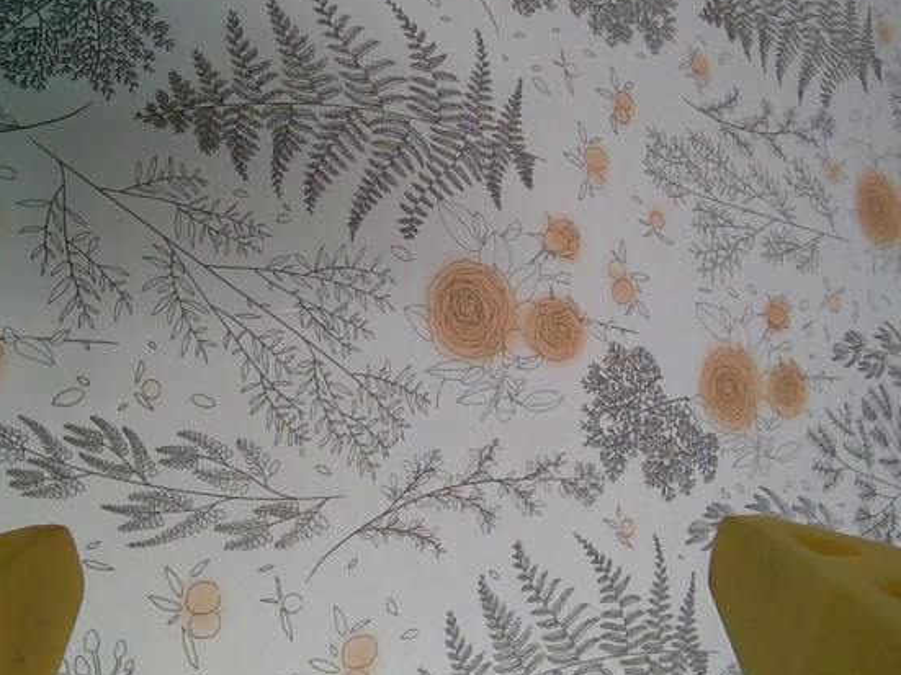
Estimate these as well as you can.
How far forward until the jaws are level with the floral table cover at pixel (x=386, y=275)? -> 0.151 meters
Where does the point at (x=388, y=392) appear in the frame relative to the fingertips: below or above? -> above
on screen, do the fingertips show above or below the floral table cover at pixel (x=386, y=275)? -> below
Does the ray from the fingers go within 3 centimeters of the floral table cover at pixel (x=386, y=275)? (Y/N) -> Y
